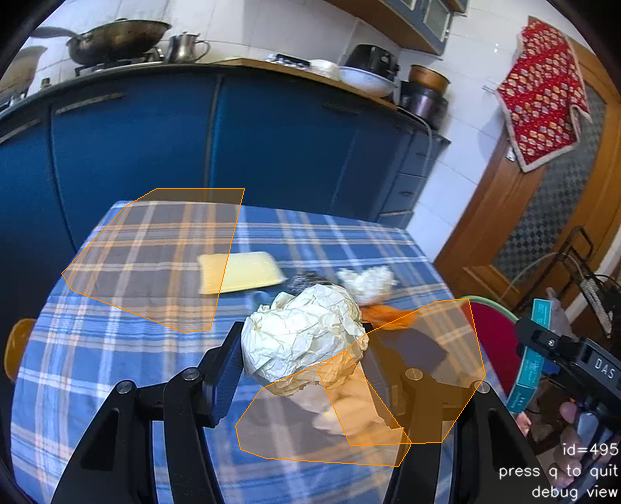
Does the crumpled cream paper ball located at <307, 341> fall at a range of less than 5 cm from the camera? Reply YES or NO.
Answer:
NO.
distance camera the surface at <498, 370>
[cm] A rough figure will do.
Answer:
38 cm.
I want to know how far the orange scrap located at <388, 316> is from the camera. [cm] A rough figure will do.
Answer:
22 cm.
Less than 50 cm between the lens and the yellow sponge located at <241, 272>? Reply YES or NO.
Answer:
YES.
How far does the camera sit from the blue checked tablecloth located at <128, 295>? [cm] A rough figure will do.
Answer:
21 cm.
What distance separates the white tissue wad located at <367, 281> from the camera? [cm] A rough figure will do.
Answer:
25 cm.
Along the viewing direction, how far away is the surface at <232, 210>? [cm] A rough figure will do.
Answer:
37 cm.
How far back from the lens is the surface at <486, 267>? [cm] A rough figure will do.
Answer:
105 cm.
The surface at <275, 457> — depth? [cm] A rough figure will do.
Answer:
14 cm.
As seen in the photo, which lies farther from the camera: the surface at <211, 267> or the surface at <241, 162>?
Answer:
The surface at <241, 162>.
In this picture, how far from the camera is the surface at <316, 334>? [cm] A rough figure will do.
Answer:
9 cm.
